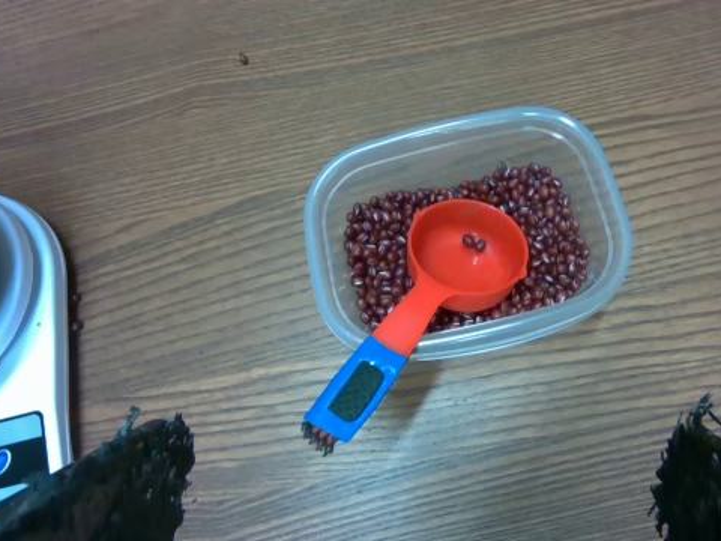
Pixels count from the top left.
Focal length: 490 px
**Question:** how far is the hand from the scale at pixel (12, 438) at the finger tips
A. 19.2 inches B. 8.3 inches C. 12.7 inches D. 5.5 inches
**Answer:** C. 12.7 inches

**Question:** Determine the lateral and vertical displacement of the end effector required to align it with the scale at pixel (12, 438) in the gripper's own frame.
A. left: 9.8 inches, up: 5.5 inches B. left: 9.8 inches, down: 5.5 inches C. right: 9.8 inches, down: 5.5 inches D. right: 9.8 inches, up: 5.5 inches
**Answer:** B. left: 9.8 inches, down: 5.5 inches

